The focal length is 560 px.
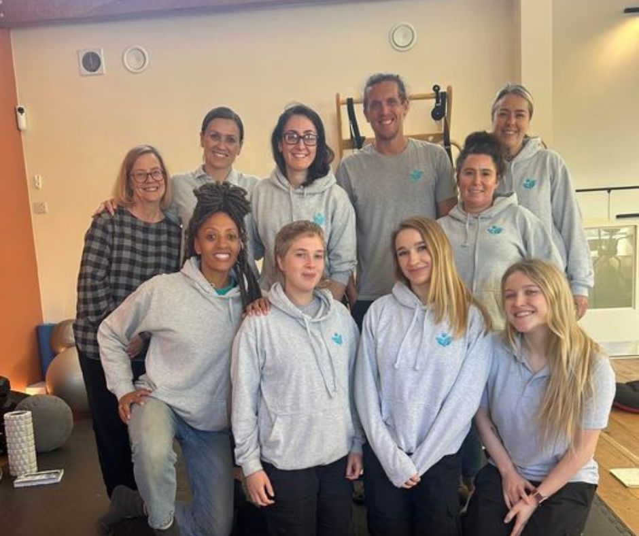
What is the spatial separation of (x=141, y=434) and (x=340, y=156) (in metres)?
3.31

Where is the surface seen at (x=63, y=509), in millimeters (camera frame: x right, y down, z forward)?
(-1149, 1082, 2518)

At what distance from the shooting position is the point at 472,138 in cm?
207

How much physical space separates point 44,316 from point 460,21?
4.18m

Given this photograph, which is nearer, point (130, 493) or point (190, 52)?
point (130, 493)

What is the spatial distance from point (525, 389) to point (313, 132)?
113 centimetres

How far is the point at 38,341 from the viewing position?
4562 mm

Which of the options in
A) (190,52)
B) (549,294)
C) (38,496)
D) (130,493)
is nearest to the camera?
(549,294)

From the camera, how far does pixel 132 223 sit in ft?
6.91

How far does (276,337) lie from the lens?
5.72ft

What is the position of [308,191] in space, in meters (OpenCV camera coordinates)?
(-0.04, -0.29, 2.09)

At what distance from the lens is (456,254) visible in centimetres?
203

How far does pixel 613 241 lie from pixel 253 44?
324cm

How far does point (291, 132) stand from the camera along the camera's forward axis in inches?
80.4

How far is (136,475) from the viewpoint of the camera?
1.83 m

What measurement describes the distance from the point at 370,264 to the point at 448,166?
50 cm

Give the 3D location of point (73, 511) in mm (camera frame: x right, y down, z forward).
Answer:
(-1094, 1082, 2490)

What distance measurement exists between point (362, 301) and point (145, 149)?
1045 mm

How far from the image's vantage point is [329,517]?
5.73ft

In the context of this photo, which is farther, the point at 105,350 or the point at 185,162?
the point at 185,162

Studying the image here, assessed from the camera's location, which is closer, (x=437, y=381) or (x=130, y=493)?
(x=437, y=381)

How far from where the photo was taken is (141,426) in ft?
5.94

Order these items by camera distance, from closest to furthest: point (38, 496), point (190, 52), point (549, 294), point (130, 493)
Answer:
point (549, 294) < point (130, 493) < point (38, 496) < point (190, 52)
